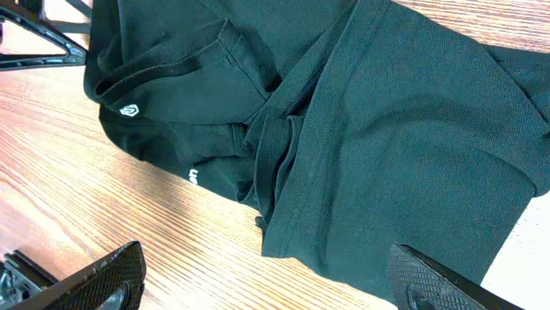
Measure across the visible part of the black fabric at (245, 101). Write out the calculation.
True size ≈ 37.9 cm
Opposite edges: (90, 49), (530, 198)
Apparent size = √((530 − 90)² + (198 − 49)²) = 465 px
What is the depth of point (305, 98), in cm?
21.0
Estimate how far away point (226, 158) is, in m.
0.253
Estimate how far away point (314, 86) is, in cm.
20.5
